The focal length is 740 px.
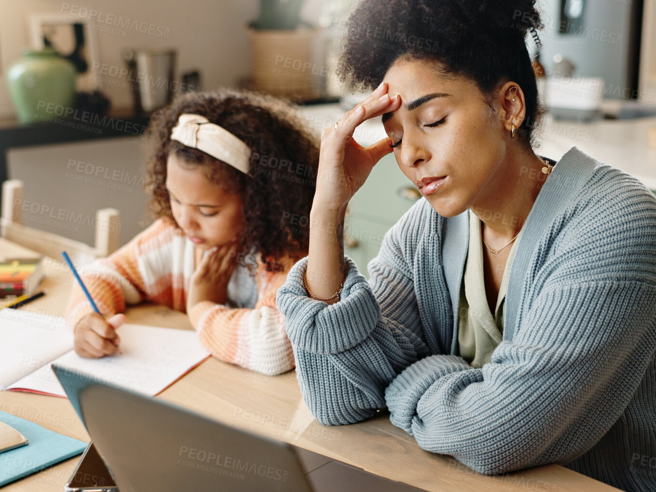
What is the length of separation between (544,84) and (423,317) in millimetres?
1719

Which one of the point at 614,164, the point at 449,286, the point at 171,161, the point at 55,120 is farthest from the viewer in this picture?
the point at 55,120

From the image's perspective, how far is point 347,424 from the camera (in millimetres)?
995

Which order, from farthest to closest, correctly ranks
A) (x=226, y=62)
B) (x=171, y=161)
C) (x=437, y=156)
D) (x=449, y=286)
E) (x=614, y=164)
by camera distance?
(x=226, y=62) → (x=614, y=164) → (x=171, y=161) → (x=449, y=286) → (x=437, y=156)

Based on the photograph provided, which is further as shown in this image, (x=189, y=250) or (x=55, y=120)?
(x=55, y=120)

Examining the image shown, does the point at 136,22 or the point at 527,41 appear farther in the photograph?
the point at 136,22

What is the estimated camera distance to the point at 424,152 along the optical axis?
936 mm

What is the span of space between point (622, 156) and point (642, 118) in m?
0.85

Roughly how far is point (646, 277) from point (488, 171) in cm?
23

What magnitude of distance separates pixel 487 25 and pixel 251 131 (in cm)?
61

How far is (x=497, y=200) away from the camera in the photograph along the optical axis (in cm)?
103

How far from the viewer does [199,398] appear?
1.09 m

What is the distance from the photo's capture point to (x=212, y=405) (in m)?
1.07

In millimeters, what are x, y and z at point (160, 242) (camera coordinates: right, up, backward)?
(-348, 7, -1532)

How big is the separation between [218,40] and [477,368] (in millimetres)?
2860

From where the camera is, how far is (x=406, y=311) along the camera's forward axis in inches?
43.8

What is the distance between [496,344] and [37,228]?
2557 mm

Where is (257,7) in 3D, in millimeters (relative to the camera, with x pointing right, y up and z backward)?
(-353, 1186, -3675)

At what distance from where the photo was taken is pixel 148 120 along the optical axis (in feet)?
10.0

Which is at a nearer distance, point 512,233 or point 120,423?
point 120,423

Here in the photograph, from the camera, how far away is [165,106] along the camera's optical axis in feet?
10.5

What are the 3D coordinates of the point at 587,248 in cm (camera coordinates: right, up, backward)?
(31, 0, -87)

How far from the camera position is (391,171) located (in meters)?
2.51
